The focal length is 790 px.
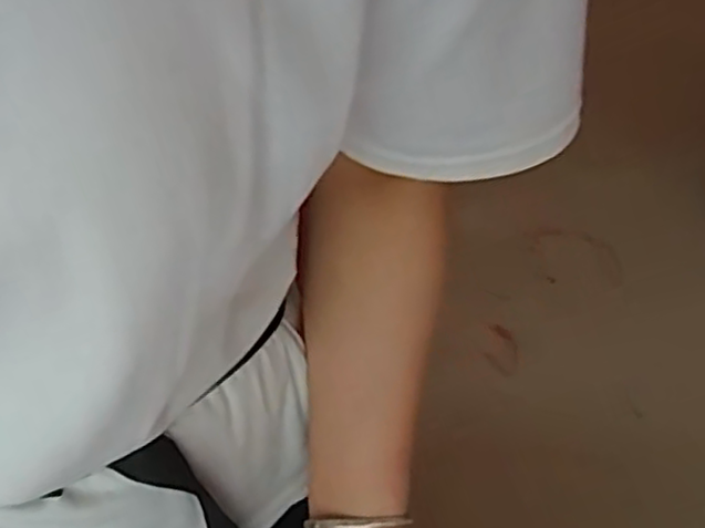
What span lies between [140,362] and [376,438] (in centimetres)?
18.9

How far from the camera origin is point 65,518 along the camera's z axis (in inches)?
13.06

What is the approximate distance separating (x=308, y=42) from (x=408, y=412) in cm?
23.0

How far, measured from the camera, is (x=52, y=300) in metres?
0.221

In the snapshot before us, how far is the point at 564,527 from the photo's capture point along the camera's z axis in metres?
1.376

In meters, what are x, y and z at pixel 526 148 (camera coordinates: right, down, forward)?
(0.070, -0.044, 0.339)

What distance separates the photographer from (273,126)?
237 mm

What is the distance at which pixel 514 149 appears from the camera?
33.8 centimetres

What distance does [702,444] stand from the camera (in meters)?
1.872

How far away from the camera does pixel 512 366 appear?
1598mm

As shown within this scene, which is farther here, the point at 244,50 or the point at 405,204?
the point at 405,204

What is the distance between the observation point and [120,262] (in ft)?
0.717

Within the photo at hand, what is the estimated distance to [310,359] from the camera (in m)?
0.432

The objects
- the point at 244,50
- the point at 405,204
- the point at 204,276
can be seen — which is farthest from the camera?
the point at 405,204

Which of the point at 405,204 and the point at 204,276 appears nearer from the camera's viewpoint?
the point at 204,276

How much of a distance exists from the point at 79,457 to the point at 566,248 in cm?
162.0

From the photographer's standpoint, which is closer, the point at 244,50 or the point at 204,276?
the point at 244,50

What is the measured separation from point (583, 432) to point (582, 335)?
0.214 meters

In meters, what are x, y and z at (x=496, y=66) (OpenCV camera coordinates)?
(0.049, -0.065, 0.292)

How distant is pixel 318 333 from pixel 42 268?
0.748ft

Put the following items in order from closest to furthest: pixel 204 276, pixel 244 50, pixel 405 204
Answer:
pixel 244 50 < pixel 204 276 < pixel 405 204

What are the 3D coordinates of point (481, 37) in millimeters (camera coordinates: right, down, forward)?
(42, -72, 280)

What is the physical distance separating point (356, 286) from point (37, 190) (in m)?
0.234
